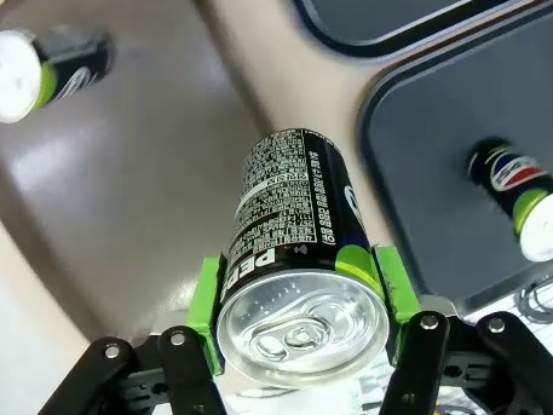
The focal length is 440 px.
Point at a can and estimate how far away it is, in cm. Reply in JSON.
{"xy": [303, 313], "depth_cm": 11.1}
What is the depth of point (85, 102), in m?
0.351
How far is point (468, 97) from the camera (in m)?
0.343
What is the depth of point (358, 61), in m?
0.336
